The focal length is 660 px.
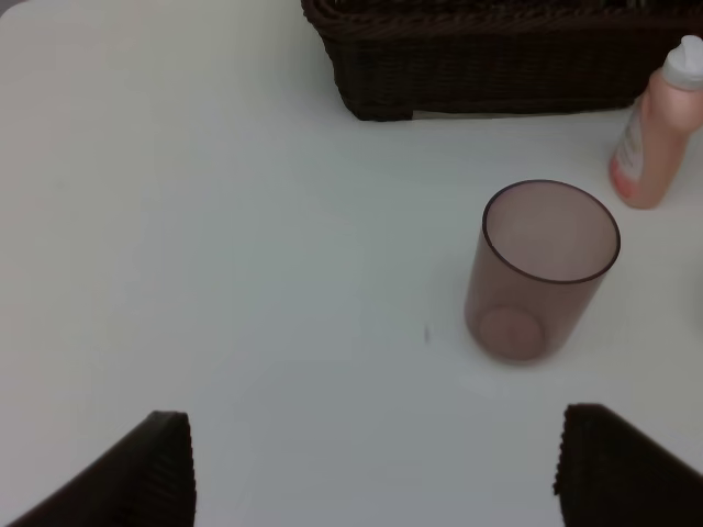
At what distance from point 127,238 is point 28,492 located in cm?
17.3

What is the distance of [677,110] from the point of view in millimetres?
415

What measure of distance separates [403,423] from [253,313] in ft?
0.388

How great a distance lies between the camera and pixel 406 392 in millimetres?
392

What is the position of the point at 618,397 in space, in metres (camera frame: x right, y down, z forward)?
(0.152, 0.075, 0.392)

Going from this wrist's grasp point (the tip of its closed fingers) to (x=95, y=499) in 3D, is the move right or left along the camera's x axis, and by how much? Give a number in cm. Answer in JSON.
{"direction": "left", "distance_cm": 3.8}

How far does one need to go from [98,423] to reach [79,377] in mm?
33

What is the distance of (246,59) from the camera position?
1.875 feet

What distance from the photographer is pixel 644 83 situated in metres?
0.512

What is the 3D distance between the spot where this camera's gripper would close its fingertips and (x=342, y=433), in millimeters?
261

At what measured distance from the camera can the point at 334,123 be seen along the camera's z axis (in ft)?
1.729

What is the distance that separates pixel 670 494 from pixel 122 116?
0.516m

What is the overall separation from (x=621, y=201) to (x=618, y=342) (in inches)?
4.68

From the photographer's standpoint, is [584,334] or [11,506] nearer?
[11,506]

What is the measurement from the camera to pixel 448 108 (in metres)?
0.522

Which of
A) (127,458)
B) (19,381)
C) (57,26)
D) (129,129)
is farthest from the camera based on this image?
(57,26)

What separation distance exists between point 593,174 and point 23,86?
17.97 inches

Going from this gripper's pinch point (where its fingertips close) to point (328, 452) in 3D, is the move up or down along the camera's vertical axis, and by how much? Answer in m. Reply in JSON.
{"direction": "down", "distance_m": 0.072}

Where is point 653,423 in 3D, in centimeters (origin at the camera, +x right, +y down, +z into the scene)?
(16.8, 8.8, 38.2)

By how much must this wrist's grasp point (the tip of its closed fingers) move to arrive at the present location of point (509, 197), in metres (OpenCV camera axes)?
(0.077, -0.068, 0.232)

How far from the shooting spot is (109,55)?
0.572 meters

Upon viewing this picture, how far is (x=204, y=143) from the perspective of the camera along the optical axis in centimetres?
51.2

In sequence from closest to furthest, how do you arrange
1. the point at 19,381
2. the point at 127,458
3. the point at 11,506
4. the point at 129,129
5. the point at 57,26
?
the point at 127,458, the point at 11,506, the point at 19,381, the point at 129,129, the point at 57,26

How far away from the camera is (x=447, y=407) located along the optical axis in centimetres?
38.7

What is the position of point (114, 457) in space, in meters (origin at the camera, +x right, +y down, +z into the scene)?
(-0.036, 0.028, 0.100)

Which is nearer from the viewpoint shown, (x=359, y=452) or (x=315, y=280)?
(x=359, y=452)

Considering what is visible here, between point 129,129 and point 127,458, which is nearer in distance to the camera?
point 127,458
